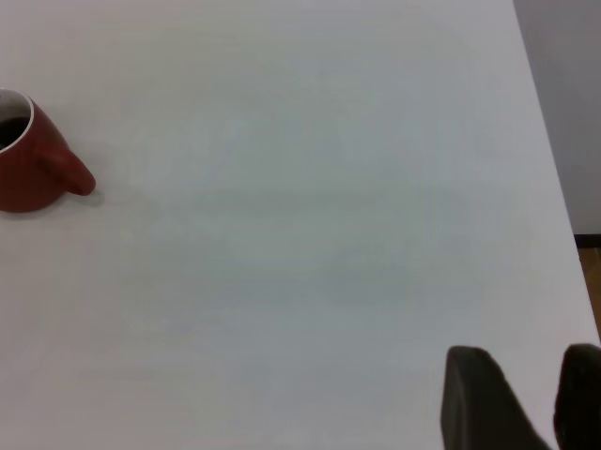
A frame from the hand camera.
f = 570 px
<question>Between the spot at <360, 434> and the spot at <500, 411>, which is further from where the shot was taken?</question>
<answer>spot at <360, 434></answer>
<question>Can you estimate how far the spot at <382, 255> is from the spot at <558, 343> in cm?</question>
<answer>16.4</answer>
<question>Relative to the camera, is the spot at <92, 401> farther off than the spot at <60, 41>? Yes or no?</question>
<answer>no</answer>
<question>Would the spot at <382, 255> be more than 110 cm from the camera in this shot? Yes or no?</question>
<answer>no</answer>
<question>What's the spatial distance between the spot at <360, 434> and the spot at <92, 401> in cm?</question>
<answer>21.5</answer>
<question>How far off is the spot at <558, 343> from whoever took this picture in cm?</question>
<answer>48.7</answer>
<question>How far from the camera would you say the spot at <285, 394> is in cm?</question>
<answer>46.6</answer>
